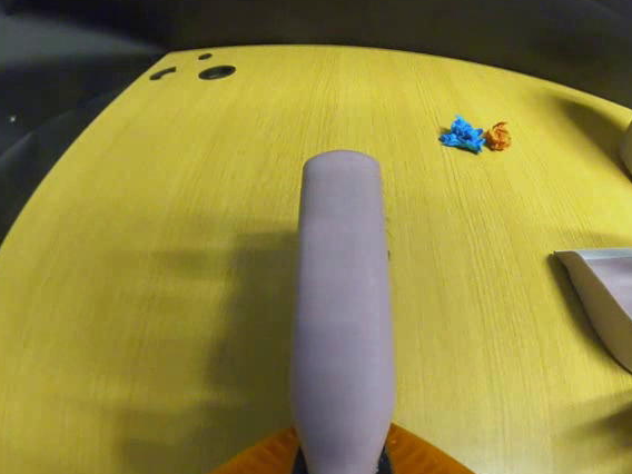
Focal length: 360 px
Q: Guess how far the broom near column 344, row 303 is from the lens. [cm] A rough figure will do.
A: 12 centimetres
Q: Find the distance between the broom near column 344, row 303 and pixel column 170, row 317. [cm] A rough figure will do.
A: 14 centimetres
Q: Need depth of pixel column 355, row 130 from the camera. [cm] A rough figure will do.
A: 35 centimetres
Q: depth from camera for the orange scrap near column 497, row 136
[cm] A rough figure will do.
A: 34 centimetres
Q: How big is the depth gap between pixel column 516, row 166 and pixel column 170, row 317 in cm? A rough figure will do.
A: 12 centimetres
